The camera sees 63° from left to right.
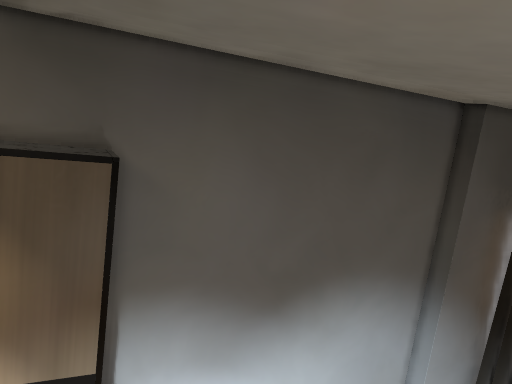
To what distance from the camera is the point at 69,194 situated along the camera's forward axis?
3.089 ft

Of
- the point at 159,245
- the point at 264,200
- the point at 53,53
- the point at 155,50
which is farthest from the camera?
the point at 264,200

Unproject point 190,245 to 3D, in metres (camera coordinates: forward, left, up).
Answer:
(1.255, 0.196, -0.160)

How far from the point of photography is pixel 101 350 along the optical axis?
104.7 cm

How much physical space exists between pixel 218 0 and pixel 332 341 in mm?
1322

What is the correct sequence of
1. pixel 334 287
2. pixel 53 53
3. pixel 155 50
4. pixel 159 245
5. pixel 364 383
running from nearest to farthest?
pixel 53 53, pixel 155 50, pixel 159 245, pixel 334 287, pixel 364 383

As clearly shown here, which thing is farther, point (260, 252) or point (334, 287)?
point (334, 287)

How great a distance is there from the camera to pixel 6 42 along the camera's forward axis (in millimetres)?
953

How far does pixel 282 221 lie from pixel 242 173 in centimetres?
22.3

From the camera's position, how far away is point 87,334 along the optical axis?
3.368 feet

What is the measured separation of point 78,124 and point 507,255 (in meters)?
1.753

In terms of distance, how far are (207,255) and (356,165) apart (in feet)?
1.974

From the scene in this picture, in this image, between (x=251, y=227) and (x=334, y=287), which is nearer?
(x=251, y=227)

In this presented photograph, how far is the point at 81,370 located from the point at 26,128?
23.85 inches

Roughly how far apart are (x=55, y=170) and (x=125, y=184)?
234mm

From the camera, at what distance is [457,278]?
5.533ft

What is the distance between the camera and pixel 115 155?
997 millimetres

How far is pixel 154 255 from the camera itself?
1.212m

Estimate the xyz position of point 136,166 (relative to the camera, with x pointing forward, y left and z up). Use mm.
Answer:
(1137, 323, 69)

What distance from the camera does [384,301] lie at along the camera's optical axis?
1668 mm

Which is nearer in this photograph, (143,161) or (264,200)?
(143,161)

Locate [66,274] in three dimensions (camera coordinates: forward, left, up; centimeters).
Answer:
(97.5, 44.0, -19.1)

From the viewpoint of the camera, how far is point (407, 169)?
5.158ft
